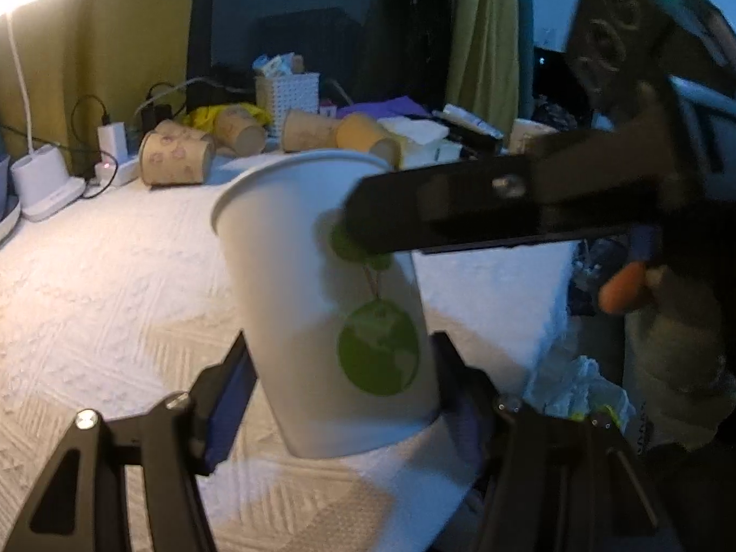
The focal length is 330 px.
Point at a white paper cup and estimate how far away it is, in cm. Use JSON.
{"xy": [336, 333], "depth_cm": 8.1}
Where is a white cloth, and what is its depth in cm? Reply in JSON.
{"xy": [105, 304], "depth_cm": 19.4}
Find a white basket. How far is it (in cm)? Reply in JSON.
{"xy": [279, 94], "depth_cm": 53.4}
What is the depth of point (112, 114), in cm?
39.1
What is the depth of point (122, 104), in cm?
39.9
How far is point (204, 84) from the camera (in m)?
0.529
